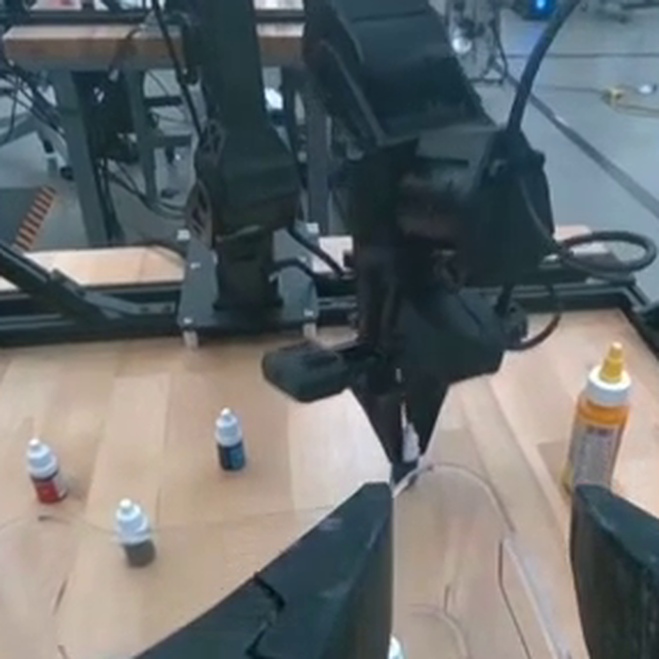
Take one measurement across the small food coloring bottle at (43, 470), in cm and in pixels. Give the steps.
True size: about 4.6 cm
Edges: (33, 438), (54, 502)
Size in the image = sqrt((54 - 33)^2 + (502 - 438)^2) = 67 px
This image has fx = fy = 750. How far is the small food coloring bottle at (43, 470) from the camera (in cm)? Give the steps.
Distance = focal length * true size / size in the image = 750 * 4.6 / 67 = 51.5 cm
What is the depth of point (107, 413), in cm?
60.0
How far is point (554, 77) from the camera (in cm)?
499.8
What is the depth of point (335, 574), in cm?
7.7
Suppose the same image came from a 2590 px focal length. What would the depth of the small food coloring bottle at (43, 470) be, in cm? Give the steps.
Distance = focal length * true size / size in the image = 2590 * 4.6 / 67 = 177.8 cm
